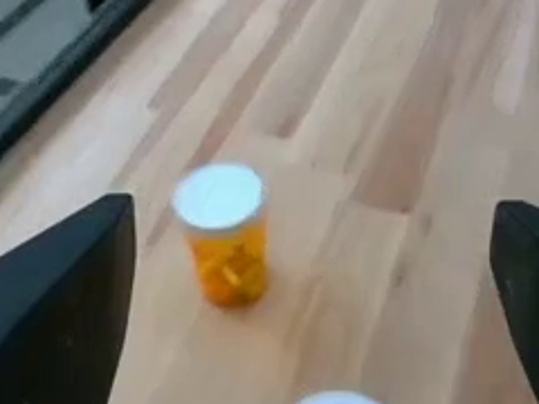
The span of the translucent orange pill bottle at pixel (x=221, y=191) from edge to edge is 1.5 inches.
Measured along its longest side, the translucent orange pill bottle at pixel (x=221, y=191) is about 2.9 inches.
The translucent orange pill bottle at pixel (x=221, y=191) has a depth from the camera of 14.0 inches.
